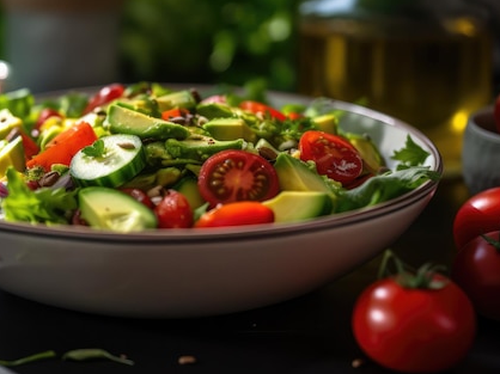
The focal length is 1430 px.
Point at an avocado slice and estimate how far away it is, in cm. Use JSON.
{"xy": [142, 124], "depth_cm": 73.8}
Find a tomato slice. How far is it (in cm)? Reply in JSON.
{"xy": [237, 178], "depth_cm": 68.5}
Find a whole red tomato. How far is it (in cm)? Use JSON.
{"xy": [414, 322], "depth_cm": 61.8}
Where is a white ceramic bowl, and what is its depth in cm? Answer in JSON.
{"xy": [171, 251], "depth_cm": 62.7}
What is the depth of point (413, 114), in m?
0.97
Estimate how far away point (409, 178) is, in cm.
68.8
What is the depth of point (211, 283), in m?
0.64
